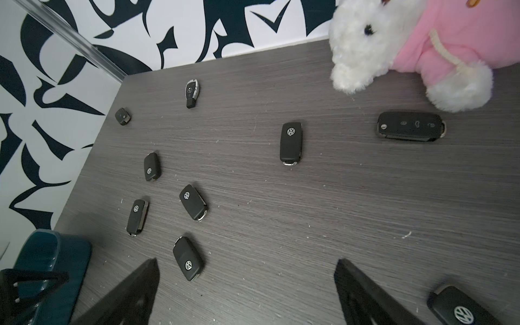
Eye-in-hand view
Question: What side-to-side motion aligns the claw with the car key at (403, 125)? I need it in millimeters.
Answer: 198 millimeters right, approximately.

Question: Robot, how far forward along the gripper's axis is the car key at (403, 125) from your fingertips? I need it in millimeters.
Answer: The car key at (403, 125) is 174 millimeters ahead.

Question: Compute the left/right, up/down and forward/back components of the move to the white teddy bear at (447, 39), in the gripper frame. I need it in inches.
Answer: Move 8.9 inches right, 4.5 inches up and 7.5 inches forward.

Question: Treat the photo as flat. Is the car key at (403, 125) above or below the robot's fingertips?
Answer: The car key at (403, 125) appears above the robot's fingertips in the photo.

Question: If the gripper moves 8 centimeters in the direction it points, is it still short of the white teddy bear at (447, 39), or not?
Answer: Yep.

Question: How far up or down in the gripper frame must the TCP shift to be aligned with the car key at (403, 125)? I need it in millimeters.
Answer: The up/down move of the end effector in its own frame that lines it up with the car key at (403, 125) is 22 millimeters up.

